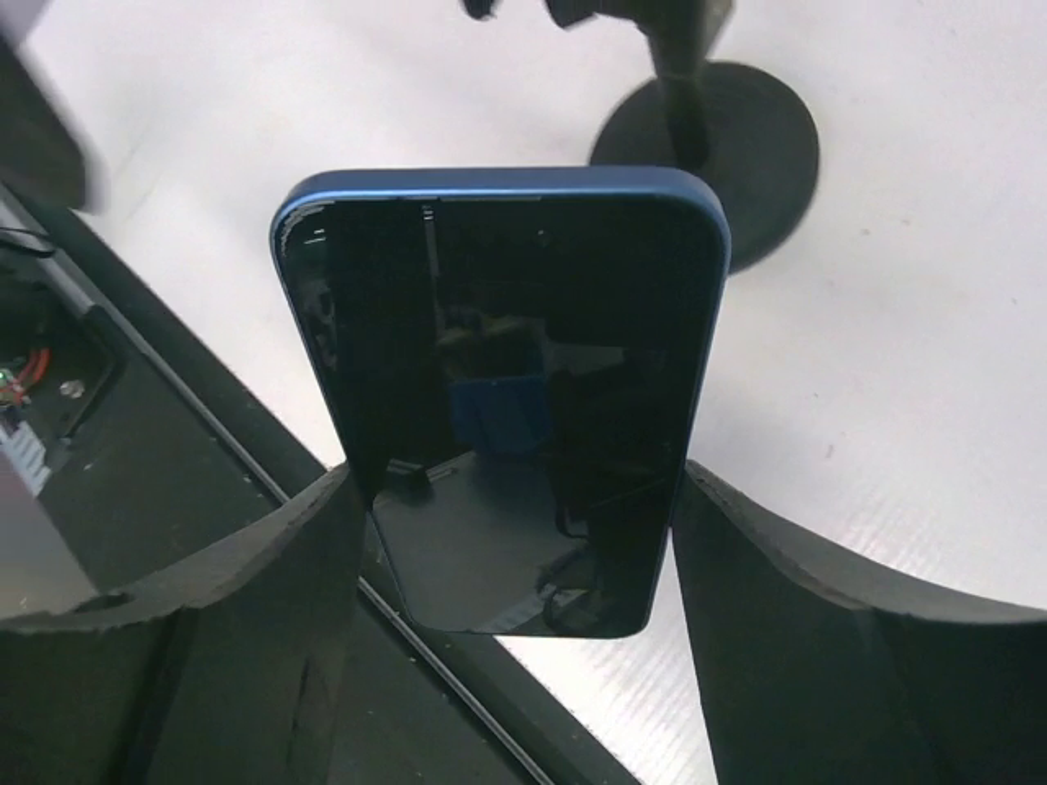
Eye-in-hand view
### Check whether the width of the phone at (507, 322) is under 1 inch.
No

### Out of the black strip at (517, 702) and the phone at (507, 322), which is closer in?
The phone

